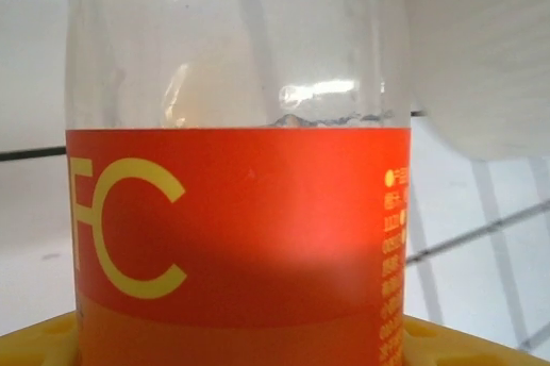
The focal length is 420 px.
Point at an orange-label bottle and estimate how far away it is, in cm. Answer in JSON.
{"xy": [239, 251], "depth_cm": 5.5}
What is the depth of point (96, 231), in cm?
6.1
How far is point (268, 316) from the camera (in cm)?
5.6
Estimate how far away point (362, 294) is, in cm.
6.0
